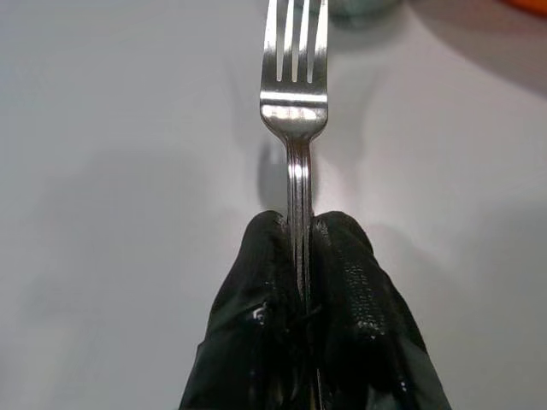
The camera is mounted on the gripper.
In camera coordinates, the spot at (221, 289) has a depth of 7.0 cm.
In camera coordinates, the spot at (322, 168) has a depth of 14.1 cm.
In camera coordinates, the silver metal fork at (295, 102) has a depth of 11.0 cm.
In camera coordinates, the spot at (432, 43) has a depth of 16.5 cm.
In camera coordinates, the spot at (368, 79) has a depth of 15.6 cm.
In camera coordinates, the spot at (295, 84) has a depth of 11.3 cm.
